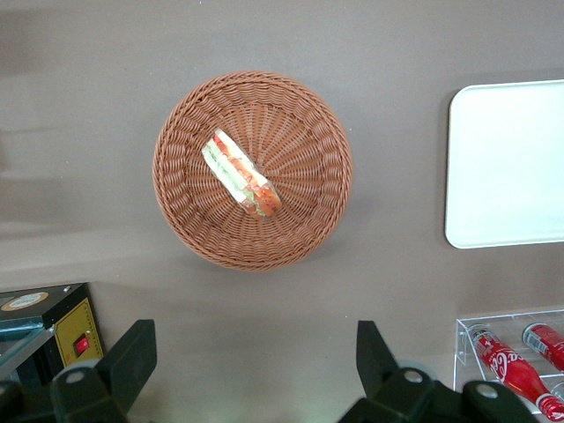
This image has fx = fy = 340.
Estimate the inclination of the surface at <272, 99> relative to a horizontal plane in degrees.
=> approximately 56°
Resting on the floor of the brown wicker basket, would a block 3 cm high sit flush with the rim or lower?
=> yes
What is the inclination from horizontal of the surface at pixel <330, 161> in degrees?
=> approximately 58°
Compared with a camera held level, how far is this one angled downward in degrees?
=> approximately 78°
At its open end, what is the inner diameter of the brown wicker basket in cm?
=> approximately 27 cm
